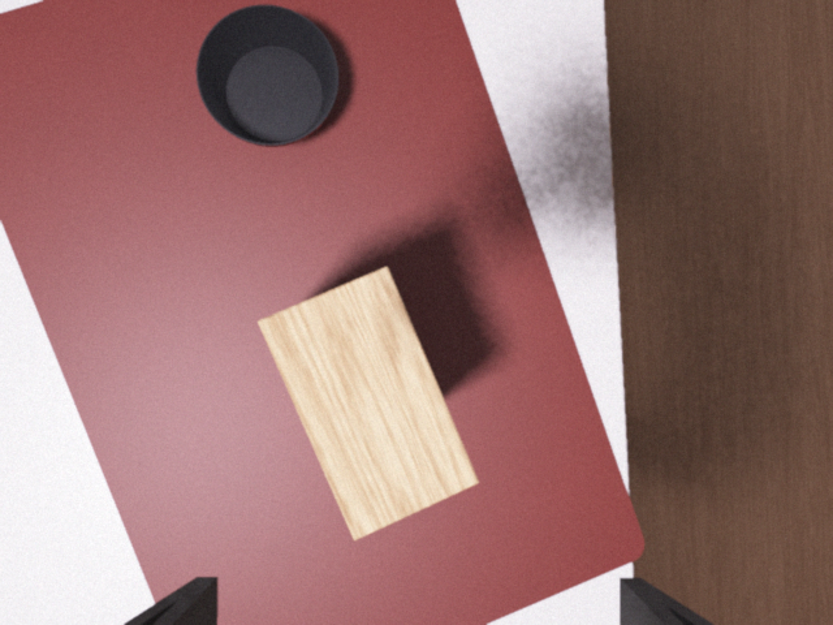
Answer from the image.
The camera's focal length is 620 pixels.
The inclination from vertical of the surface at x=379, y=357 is 90 deg.
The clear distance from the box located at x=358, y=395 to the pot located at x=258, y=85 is 0.112 metres.
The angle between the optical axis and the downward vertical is 7 deg.
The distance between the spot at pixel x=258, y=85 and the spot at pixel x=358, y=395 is 0.299 metres.
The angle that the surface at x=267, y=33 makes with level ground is 69 deg.
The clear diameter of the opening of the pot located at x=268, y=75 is 0.098 metres.
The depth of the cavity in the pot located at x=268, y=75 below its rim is 0.041 metres.
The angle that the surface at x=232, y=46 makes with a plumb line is 21 deg.
